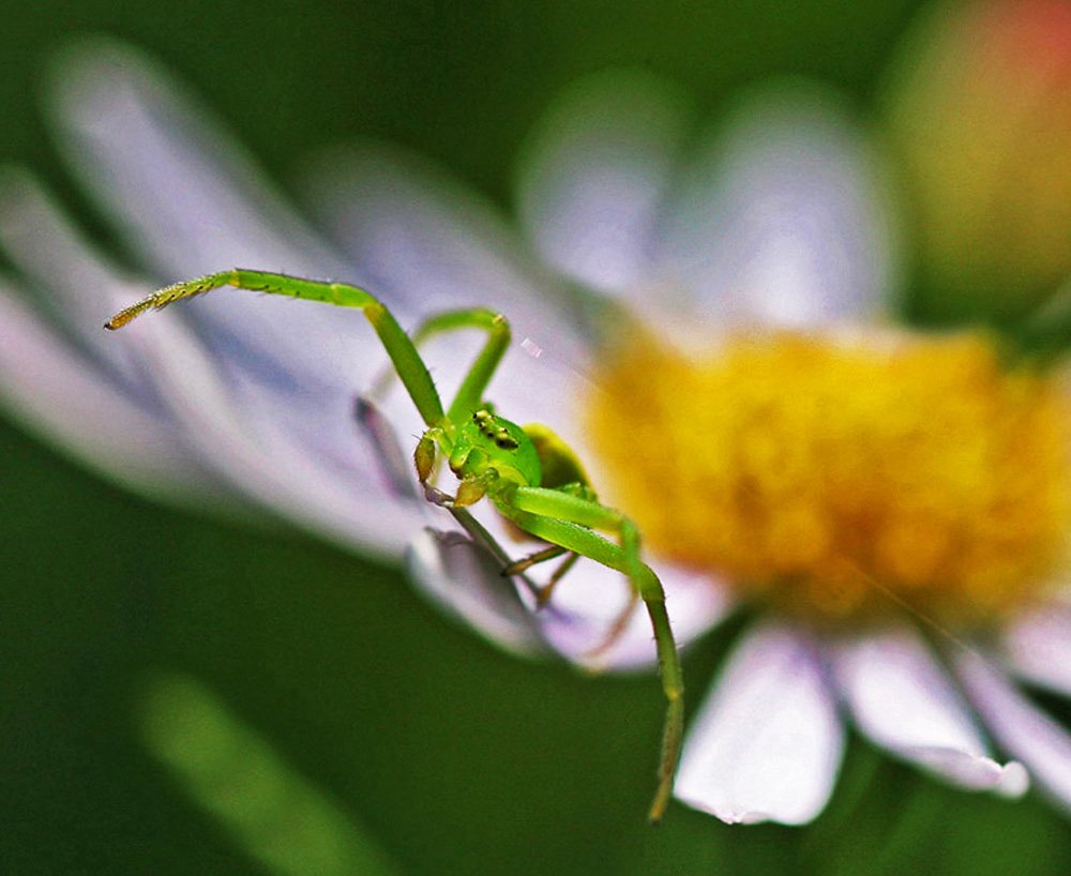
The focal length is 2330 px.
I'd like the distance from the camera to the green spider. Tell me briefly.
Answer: It's roughly 5.4 centimetres from the lens.
